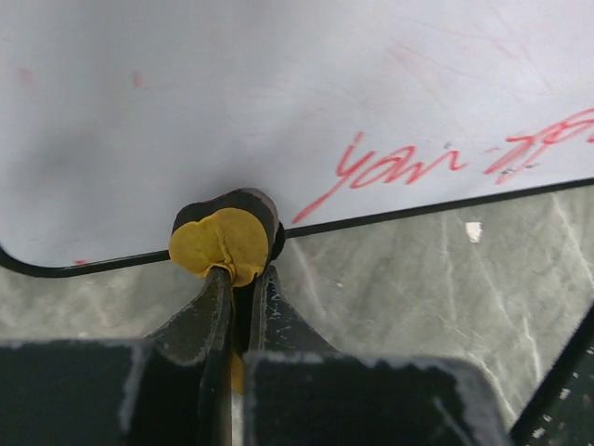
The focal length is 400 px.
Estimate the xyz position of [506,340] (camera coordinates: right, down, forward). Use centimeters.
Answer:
(9.6, 5.4, 19.1)

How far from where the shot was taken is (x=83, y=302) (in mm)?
144

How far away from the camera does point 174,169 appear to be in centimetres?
12.1

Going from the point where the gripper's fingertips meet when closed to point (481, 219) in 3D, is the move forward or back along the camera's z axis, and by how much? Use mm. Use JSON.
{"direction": "forward", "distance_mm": 42}

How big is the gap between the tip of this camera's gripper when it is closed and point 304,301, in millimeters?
30

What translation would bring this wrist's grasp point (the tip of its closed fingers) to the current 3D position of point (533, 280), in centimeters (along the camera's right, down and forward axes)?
(12.8, 0.9, 4.8)

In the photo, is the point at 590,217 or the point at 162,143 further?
the point at 590,217

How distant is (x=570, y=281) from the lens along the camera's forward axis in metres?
0.20

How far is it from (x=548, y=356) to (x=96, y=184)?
0.21 metres

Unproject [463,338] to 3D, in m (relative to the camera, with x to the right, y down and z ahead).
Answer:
(0.075, 0.052, 0.185)

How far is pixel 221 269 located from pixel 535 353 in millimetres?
160

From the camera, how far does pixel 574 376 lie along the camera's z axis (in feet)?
0.65

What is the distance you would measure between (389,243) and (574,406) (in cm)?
12.3

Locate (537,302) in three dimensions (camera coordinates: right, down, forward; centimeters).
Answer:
(11.3, 3.8, 19.6)

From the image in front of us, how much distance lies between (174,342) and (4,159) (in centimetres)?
7.5

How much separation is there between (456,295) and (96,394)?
179 millimetres

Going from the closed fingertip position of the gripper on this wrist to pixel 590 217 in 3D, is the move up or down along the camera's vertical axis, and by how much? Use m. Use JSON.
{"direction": "up", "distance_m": 0.021}

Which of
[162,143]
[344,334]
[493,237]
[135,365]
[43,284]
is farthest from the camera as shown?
[493,237]

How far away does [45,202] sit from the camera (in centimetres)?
11.4

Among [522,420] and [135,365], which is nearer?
[135,365]

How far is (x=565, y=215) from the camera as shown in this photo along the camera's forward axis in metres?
0.20

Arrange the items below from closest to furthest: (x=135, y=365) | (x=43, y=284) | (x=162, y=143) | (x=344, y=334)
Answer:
(x=135, y=365), (x=162, y=143), (x=43, y=284), (x=344, y=334)

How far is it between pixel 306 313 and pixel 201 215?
6.8 cm

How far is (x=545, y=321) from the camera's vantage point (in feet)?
0.65

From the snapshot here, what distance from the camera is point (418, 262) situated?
18.1 centimetres

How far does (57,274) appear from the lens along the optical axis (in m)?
0.14

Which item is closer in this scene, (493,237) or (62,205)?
(62,205)
